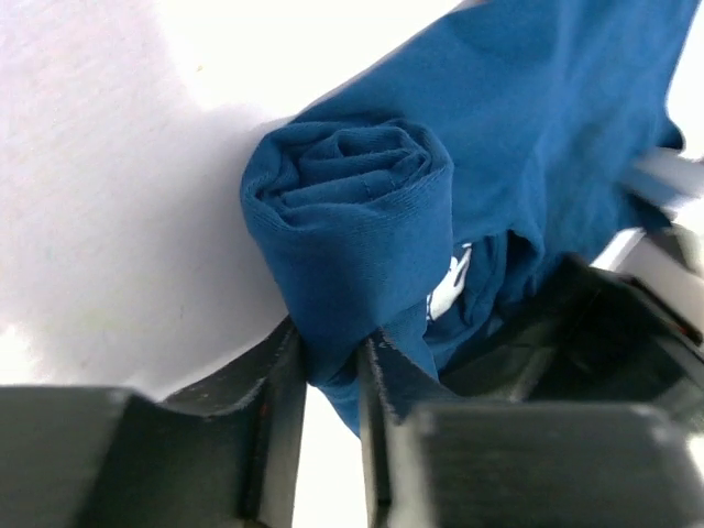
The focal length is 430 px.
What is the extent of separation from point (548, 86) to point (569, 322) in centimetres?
11.7

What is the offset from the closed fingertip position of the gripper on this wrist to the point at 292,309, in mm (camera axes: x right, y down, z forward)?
(-10, -6, -29)

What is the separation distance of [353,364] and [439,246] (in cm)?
4.5

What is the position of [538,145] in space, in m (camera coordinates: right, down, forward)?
(0.079, -0.051, 0.180)

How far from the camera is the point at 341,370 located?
135 mm

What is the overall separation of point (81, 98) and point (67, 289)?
4.3 cm

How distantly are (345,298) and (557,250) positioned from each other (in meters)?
0.170

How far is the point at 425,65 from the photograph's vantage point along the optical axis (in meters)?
0.127

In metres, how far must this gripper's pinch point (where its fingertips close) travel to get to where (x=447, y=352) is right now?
0.087

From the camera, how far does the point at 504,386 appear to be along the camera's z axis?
227mm

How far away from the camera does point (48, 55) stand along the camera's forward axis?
0.076 metres

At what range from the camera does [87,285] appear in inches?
3.93

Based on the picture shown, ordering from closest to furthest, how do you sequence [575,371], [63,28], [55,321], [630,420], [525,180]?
1. [630,420]
2. [63,28]
3. [55,321]
4. [525,180]
5. [575,371]

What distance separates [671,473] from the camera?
0.099 feet

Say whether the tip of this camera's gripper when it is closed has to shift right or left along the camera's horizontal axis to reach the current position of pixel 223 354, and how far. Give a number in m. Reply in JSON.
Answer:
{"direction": "left", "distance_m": 0.035}

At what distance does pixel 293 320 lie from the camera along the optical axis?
126 millimetres

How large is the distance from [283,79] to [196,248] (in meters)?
0.049

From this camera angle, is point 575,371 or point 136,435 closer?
point 136,435

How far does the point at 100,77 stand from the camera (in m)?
0.083

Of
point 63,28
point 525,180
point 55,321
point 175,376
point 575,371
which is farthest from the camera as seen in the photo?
point 575,371

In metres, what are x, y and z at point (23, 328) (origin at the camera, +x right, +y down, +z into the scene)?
(-0.073, 0.014, 0.095)

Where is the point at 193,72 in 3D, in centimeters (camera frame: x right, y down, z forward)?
(-3.4, -4.2, 9.3)

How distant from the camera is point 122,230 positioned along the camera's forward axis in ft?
0.325

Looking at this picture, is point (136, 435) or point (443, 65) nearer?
point (136, 435)

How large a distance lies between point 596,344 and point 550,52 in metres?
0.135

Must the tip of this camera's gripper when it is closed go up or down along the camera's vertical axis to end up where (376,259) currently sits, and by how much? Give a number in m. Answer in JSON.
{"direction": "up", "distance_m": 0.020}

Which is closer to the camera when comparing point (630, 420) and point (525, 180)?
point (630, 420)
